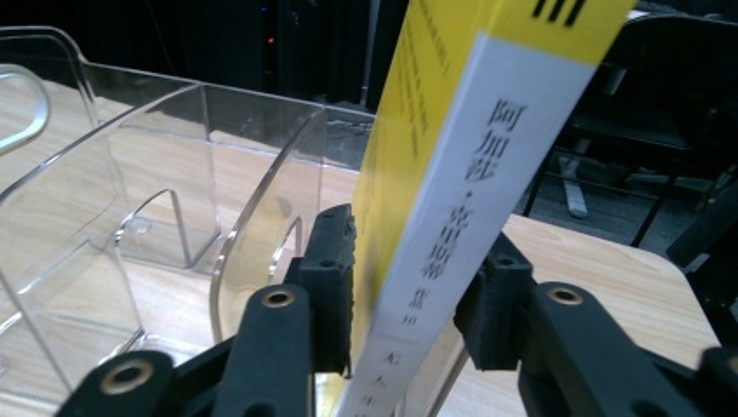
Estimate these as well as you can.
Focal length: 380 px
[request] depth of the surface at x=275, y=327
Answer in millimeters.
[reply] 61
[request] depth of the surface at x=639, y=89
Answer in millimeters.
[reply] 1588
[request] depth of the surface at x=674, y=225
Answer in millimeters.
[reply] 1645
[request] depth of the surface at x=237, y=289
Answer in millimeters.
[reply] 141
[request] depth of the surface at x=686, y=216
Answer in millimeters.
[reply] 1707
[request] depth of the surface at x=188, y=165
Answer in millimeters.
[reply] 245
